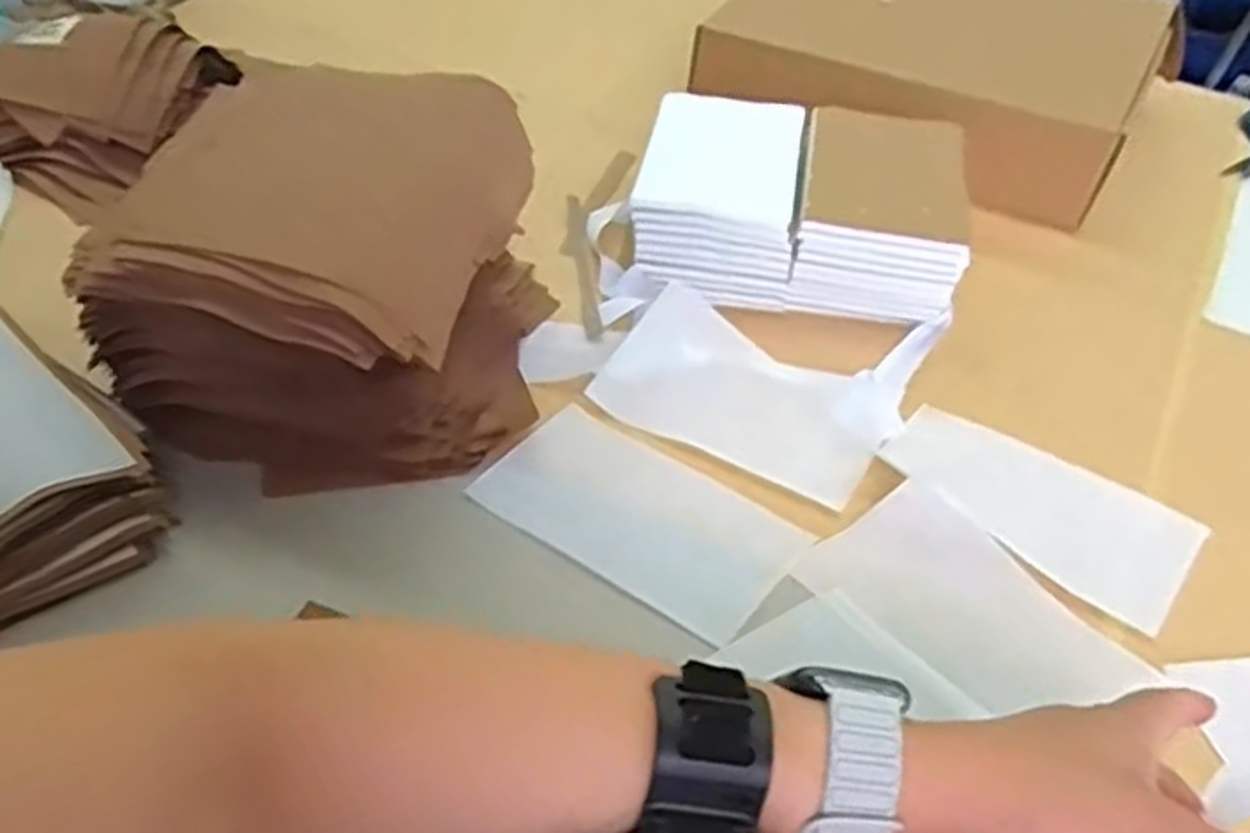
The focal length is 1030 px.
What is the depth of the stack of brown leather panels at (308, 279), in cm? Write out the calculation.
Endpoints: (67, 288), (543, 288)
Actual span: about 30.0 cm
Span in pixels = 543 - 67 = 476 px
Distance from the camera = focal length * actual span / span in pixels = 1030 * 30.0 / 476 = 64.9 cm
